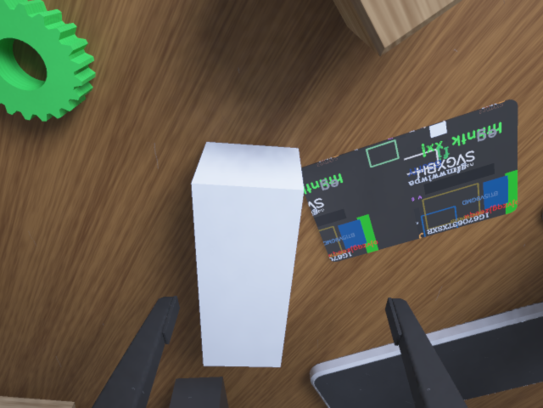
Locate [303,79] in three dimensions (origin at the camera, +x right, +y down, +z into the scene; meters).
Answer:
(0.011, -0.043, 0.127)

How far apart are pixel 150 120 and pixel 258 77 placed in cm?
4.3

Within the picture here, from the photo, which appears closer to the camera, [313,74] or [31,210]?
[313,74]

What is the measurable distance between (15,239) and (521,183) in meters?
0.22

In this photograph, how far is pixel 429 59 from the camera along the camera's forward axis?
123mm

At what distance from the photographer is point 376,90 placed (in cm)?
12.9

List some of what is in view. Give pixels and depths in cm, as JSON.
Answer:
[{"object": "gear", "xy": [2, 64], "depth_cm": 11.9}, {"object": "block", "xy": [245, 250], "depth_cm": 13.0}, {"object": "card", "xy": [417, 183], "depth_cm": 14.9}, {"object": "phone", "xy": [464, 354], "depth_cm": 20.3}]

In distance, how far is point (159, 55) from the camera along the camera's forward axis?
0.12 metres

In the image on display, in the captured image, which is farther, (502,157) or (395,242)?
(395,242)

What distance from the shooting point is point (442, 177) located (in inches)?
5.80

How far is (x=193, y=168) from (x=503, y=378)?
0.733ft

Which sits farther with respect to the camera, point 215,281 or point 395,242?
point 395,242

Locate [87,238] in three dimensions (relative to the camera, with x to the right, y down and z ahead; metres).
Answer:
(-0.082, 0.015, 0.167)

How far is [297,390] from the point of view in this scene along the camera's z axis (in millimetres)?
238

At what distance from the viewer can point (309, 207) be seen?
15.7cm

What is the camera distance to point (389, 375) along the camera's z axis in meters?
0.21

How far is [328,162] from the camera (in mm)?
144

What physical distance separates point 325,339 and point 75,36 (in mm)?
184
